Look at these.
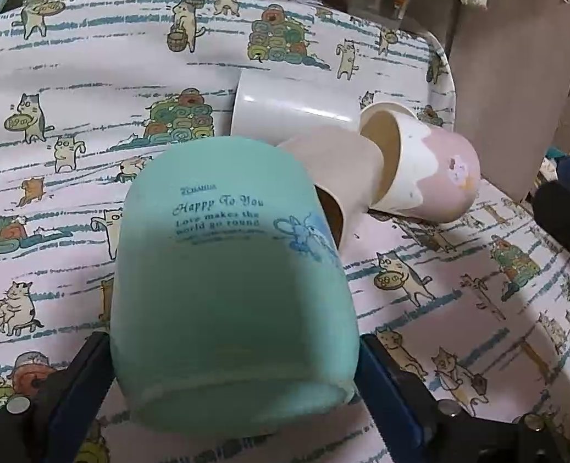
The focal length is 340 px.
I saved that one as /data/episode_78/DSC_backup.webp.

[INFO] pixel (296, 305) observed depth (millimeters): 86
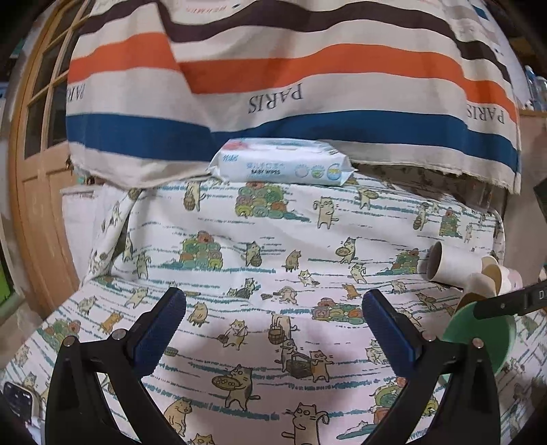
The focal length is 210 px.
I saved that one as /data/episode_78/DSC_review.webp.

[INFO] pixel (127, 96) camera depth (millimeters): 213
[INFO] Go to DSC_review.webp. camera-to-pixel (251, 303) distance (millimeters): 270
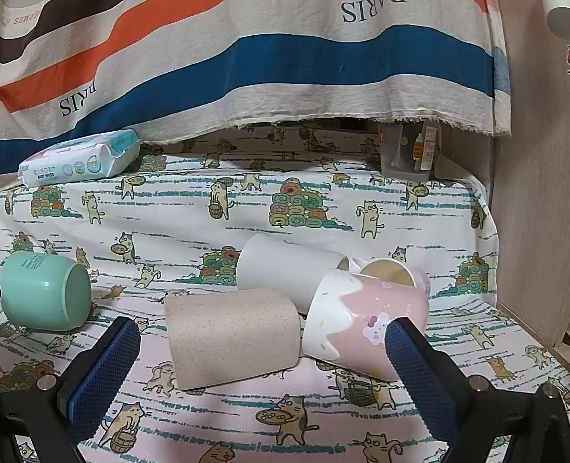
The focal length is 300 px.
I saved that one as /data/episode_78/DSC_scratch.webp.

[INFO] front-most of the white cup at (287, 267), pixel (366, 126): white cup at (287, 267)
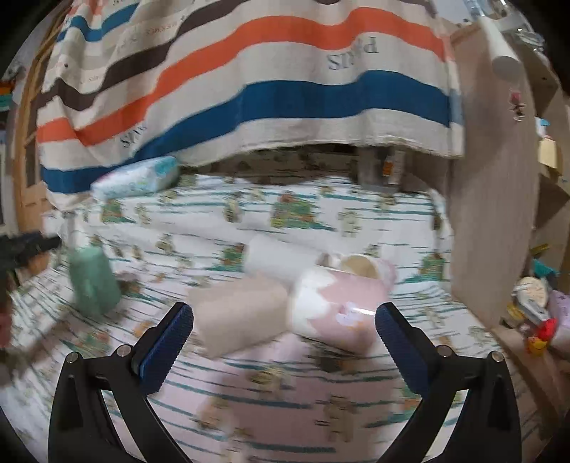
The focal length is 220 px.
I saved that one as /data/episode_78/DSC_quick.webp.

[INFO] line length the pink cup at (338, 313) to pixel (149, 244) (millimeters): 393
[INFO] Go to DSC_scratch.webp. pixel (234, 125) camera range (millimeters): 341
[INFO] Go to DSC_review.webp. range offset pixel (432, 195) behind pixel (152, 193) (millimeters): 96
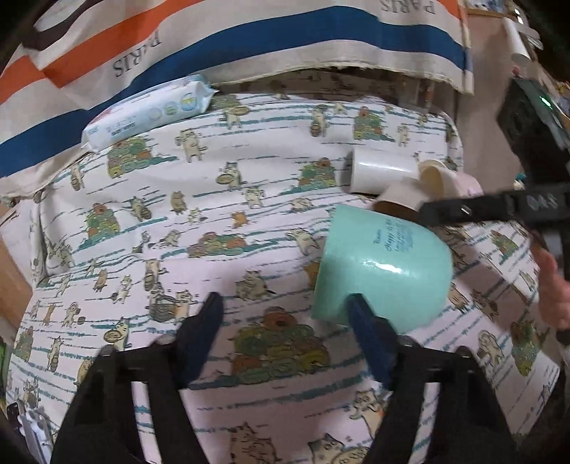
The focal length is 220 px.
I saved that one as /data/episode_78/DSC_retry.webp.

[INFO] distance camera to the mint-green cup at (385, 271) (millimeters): 113
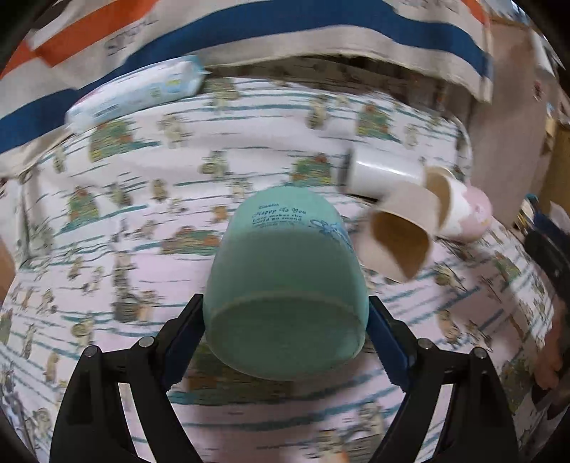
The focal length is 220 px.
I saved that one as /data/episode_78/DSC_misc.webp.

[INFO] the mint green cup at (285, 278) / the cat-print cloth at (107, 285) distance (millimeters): 221
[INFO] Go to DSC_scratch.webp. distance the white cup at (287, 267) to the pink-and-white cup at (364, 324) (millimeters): 124
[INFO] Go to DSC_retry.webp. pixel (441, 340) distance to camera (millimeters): 140
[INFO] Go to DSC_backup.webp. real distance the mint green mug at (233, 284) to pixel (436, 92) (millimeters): 523
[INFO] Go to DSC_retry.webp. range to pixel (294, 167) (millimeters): 349
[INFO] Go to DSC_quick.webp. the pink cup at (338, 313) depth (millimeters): 192
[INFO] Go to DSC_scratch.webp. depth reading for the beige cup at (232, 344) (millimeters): 204
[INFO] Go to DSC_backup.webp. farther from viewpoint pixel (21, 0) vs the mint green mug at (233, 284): pixel (21, 0)
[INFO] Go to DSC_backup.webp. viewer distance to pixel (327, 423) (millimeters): 136
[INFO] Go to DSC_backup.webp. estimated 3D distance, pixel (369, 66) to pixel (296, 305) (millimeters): 399
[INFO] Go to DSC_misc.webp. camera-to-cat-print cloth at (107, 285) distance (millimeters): 178
